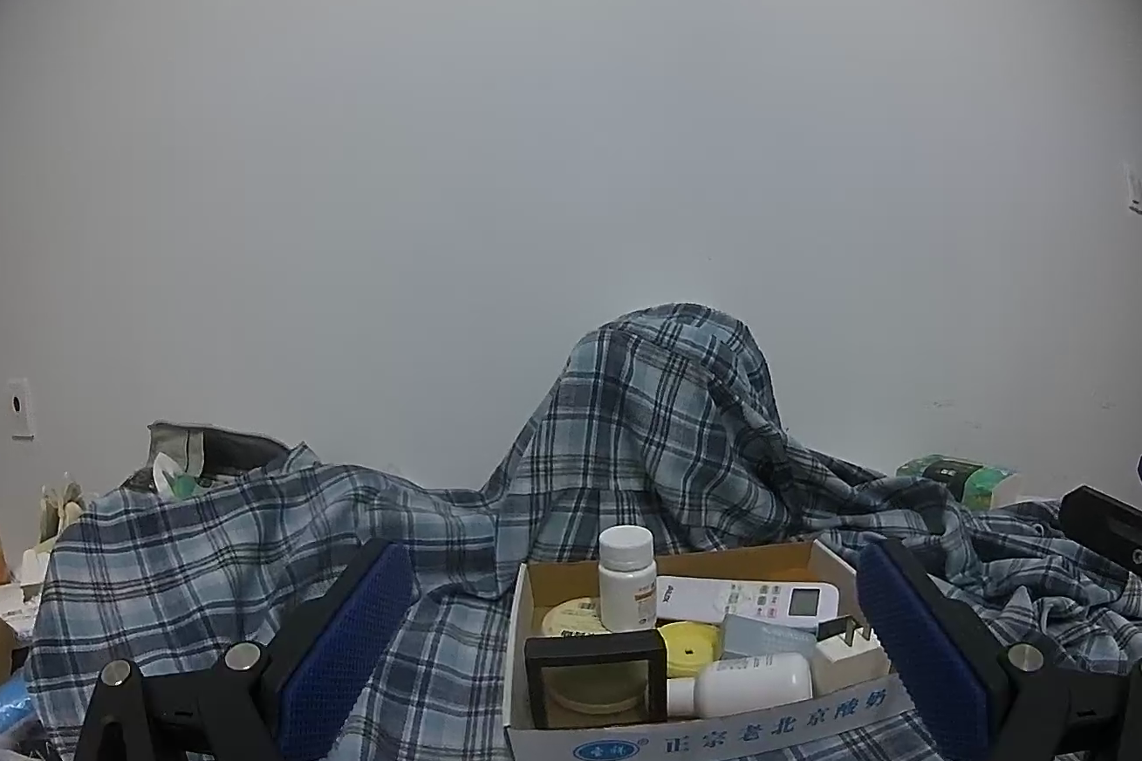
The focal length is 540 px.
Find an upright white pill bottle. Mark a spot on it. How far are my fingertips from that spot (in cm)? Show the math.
Where the fingertips would meet: at (634, 525), depth: about 13.1 cm
Upright white pill bottle: at (625, 576), depth: about 27.9 cm
Ahead = object depth - fingertip depth = 27.9 - 13.1 = 14.8 cm
Right of the fingertips: about -0.5 cm
Down from the fingertips: about 6.9 cm
Straight-line distance = sqrt(ahead^2 + right^2 + down^2) = sqrt(14.8^2 + (-0.5)^2 + 6.9^2) = 16.3 cm
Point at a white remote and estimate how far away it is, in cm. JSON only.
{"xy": [746, 598], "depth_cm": 35.7}
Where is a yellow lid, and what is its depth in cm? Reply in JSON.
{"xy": [691, 641], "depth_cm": 31.9}
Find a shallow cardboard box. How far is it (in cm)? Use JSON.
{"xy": [715, 736], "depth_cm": 22.3}
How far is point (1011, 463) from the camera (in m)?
0.720
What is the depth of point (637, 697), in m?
0.271
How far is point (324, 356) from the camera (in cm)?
50.9
